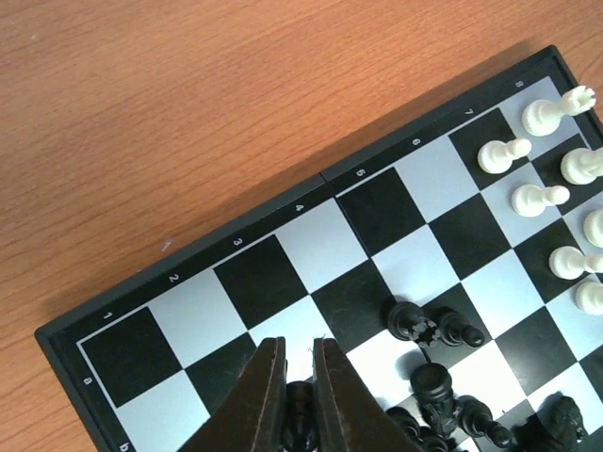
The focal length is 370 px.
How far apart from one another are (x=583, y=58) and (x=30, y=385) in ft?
1.089

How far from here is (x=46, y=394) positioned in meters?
0.166

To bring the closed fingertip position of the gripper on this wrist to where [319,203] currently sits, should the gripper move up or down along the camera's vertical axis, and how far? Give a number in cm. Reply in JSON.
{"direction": "up", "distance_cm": 4.5}

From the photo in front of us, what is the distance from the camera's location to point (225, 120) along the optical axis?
184 millimetres

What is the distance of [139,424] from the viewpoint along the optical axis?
154mm

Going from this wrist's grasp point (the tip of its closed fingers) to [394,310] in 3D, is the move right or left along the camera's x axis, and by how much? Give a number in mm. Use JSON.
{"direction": "right", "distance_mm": 42}

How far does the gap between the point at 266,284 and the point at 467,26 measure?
0.581 feet

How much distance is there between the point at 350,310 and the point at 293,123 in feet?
0.314

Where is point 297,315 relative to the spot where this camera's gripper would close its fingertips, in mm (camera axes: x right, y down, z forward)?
(-1, 5, 69)

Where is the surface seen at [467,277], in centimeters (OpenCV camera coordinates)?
(8.0, 2.3, 17.3)

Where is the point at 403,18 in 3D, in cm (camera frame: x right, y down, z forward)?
(5.7, -11.3, 19.7)

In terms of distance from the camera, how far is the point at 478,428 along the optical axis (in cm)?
15.9

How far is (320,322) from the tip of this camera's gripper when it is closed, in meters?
0.071

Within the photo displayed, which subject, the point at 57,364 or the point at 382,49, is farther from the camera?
the point at 382,49

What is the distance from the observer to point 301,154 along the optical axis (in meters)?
0.186

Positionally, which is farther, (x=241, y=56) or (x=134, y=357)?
(x=241, y=56)

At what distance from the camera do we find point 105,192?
0.575 ft

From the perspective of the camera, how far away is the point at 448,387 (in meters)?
0.155

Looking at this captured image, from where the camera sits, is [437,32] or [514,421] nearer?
[514,421]

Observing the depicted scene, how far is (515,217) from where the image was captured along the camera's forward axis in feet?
0.584

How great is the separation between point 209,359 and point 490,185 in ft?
0.506

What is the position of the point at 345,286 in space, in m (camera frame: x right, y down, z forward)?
(0.021, 0.027, 0.167)

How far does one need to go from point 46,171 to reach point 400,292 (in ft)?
0.577

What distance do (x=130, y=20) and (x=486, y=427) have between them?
10.00 inches

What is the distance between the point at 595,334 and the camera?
0.583ft
